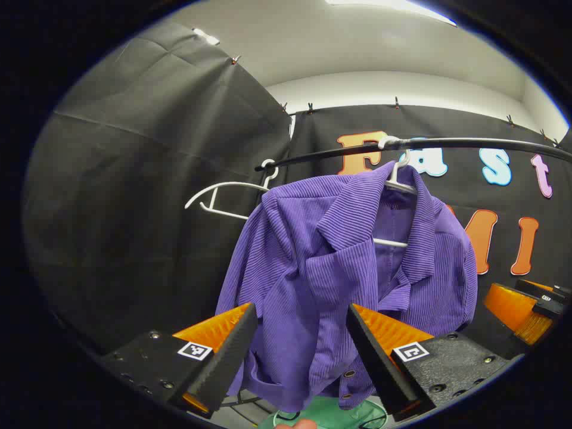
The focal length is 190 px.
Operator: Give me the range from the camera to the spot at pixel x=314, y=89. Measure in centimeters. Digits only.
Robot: 182.6
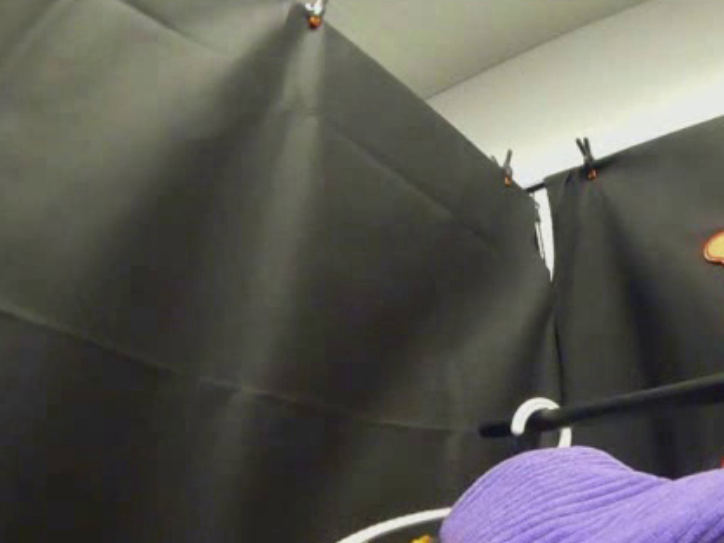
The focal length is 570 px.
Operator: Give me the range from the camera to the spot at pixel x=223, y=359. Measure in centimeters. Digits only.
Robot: 51.7
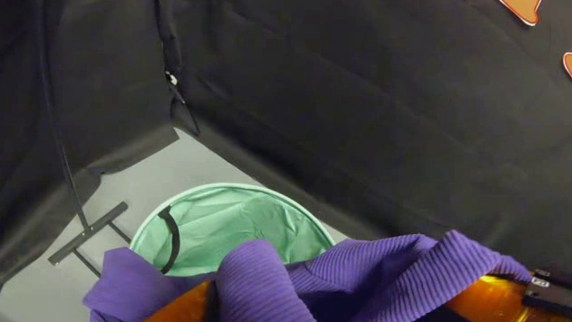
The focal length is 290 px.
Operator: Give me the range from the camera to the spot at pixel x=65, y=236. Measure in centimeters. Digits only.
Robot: 58.3
